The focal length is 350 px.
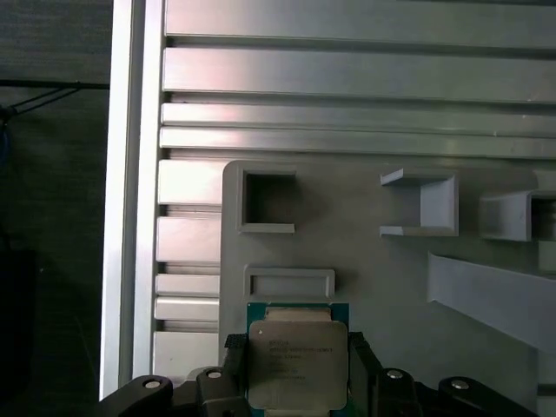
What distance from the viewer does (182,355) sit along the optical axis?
238 mm

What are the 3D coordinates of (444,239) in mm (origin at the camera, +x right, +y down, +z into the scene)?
(115, 19, 234)

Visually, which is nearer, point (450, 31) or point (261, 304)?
point (261, 304)

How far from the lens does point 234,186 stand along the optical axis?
23.4cm

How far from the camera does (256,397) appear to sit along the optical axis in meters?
0.145

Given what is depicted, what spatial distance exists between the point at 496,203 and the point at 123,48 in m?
0.275

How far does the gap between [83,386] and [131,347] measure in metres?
1.068

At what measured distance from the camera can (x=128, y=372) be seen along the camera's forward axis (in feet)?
0.783

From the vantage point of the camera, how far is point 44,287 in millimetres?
1077

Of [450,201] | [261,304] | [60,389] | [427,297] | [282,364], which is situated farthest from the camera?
[60,389]

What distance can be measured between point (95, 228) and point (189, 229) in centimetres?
99.2

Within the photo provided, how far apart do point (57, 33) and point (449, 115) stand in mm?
1319

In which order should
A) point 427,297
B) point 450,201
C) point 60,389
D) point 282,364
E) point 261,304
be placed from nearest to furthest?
point 282,364, point 261,304, point 450,201, point 427,297, point 60,389

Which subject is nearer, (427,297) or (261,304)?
(261,304)

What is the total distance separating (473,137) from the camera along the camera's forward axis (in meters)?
0.243

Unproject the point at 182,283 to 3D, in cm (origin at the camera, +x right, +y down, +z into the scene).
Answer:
(-6.5, 5.0, 24.0)

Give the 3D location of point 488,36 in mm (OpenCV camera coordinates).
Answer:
(152, -126, 244)

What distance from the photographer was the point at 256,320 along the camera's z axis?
0.164 meters

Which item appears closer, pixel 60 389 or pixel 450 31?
pixel 450 31

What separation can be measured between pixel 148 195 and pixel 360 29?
19.1 cm

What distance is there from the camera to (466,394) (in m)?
0.102

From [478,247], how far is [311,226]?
116mm

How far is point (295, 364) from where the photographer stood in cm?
14.6
